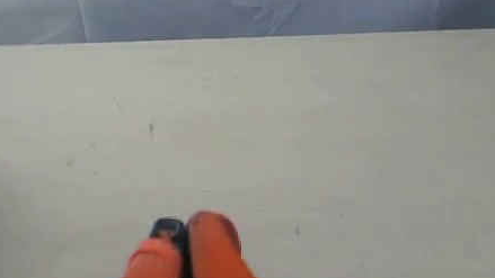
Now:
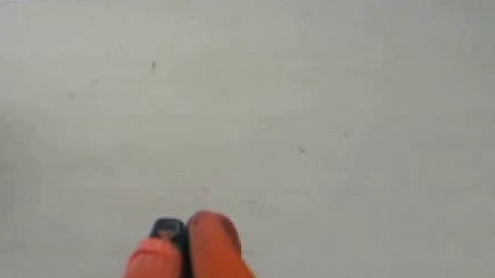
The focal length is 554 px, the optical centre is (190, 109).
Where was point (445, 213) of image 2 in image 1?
out of view
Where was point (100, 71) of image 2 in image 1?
[99, 131]
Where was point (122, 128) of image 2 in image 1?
[121, 198]
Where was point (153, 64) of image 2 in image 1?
[152, 125]
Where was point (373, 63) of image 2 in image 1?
[369, 131]
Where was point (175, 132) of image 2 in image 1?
[174, 204]
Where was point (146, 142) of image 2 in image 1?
[145, 215]
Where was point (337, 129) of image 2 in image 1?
[334, 206]
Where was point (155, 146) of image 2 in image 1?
[154, 220]
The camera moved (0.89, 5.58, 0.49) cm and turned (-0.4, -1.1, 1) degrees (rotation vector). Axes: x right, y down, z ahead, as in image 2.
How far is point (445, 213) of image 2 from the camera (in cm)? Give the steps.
In image 1: out of view, so can't triangulate
Estimated depth ≈ 35.5 cm
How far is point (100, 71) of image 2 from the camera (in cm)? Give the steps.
In image 1: (99, 131)
Lens distortion: small
Corrected for the turn = (99, 131) rotated by (0.4, 1.1, -1) degrees = (110, 129)
Parallax in y = 129 - 71 = 58 px
Pixels from centre = 129 - 109 = 20 px
Depth = (focal length · move down - pixels from centre · move ahead) / parallax = (554 · 5.58 - 20 · 0.49) / 58 = (3091.32 - 9.8) / 58 = 3081.52 / 58 = 53.1 cm
